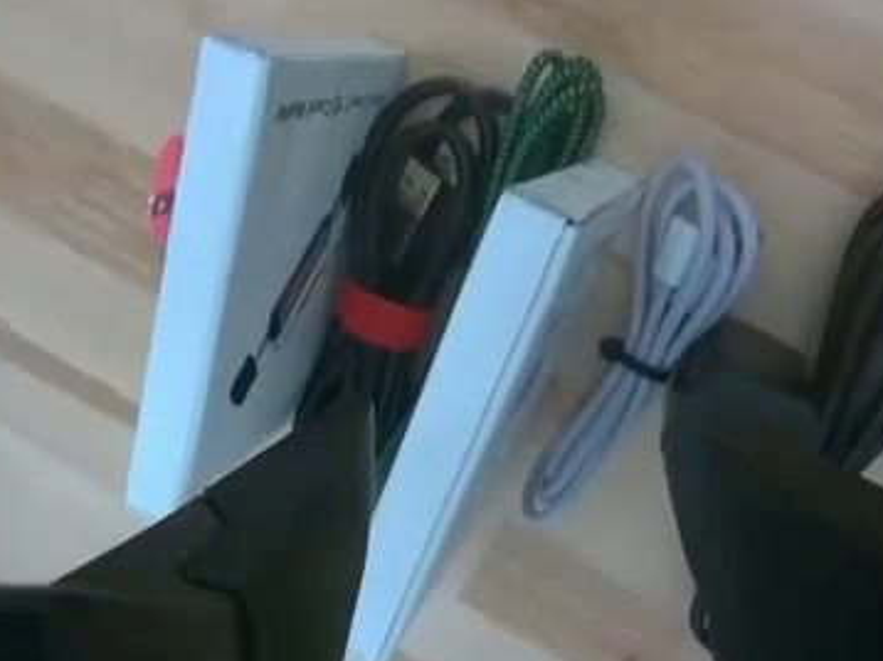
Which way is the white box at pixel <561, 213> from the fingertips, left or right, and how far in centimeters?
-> 1.0 cm right
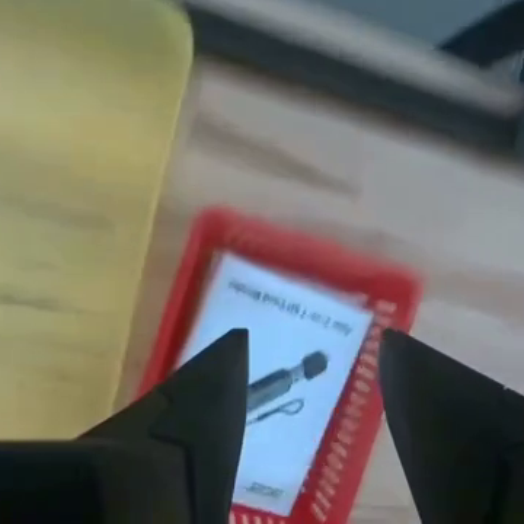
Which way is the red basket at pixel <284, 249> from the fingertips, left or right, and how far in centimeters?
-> 0.5 cm left
